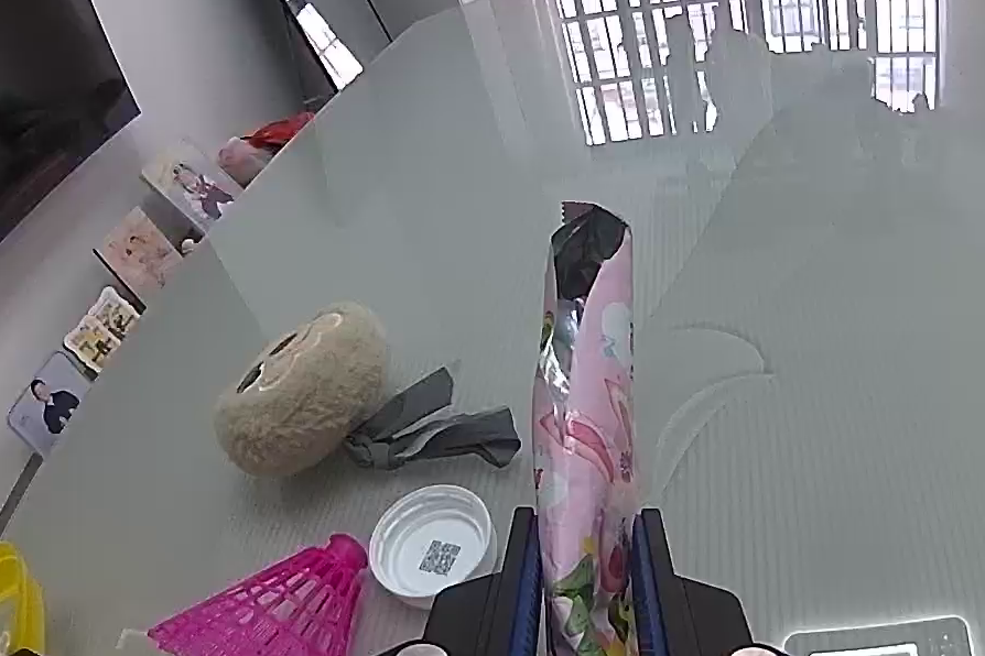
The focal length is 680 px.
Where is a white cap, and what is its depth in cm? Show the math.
Position in the image: (432, 539)
Edge pixels: (371, 573), (489, 510)
Size in the image = sqrt((489 - 371)**2 + (573 - 510)**2) = 134 px
Physical size ~ 4.2 cm
Depth = focal length * physical size / size in the image = 680 * 4.2 / 134 = 21.3 cm
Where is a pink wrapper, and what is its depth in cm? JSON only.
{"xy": [592, 422], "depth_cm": 11.4}
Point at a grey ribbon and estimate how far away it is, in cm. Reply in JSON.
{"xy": [437, 438], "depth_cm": 22.1}
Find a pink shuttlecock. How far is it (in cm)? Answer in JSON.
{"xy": [267, 625], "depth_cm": 17.0}
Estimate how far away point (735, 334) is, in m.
0.250
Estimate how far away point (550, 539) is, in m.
0.104
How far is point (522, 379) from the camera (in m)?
0.256
